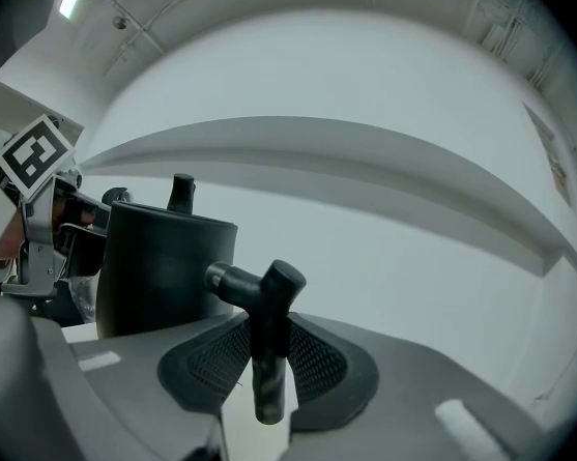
(1) For my depth test, please say which of the spot at <310, 215> and the spot at <213, 200> is the farther object. Answer in a sentence.
Solution: The spot at <213, 200> sits farther back.
(2) How far apart, point to point, are the spot at <278, 178> and the spot at <213, 200>? A rough figure will do. Tell me briefly.
Solution: Roughly 26 cm.
(3) Let me know the depth of the spot at <356, 131>. A rough figure will do. Answer in a sentence.
Solution: That's 35 cm.
(4) Distance from camera to the spot at <234, 134>: does it exceed 29 cm?
Solution: yes
(5) Is the distance from the camera to the spot at <354, 314> smaller than the distance from the camera to the spot at <278, 178>?
Solution: yes
